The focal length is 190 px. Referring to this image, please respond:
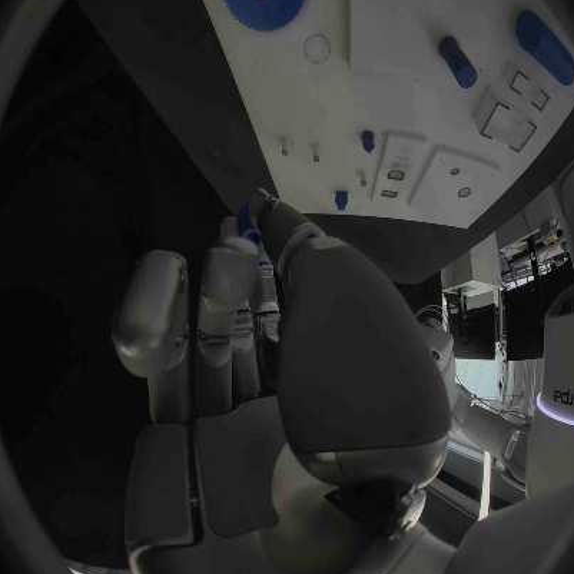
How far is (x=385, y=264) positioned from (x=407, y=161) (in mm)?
377

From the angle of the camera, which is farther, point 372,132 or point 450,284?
point 450,284

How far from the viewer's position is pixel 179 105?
17.2 centimetres

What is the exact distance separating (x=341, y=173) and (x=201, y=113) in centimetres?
20.2

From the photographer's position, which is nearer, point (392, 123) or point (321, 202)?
point (392, 123)

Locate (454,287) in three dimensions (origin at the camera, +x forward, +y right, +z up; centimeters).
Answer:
(122.0, 136.9, -0.9)

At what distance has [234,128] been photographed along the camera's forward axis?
0.206m

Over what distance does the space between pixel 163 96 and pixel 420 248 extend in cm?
55.1

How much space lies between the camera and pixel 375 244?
1.427 feet

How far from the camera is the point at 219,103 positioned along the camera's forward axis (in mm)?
175

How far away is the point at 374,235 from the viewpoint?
40.0 cm

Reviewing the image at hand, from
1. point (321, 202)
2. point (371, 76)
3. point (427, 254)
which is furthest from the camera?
point (427, 254)

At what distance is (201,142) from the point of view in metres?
0.227

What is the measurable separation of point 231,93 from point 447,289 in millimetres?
1816

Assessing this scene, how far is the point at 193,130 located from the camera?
0.686ft

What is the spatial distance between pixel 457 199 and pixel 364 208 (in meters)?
0.164

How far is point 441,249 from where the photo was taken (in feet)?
1.281

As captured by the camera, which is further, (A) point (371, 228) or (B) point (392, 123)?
(A) point (371, 228)

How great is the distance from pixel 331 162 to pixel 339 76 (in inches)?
4.21

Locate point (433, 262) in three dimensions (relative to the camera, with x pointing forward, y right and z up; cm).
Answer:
(46.6, 42.7, 5.5)

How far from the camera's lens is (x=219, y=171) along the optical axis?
28.1 cm

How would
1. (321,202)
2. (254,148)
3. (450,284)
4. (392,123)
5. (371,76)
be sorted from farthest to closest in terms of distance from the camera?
(450,284)
(321,202)
(254,148)
(392,123)
(371,76)

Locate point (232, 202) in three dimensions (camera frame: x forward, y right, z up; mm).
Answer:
(361, -109, 134)
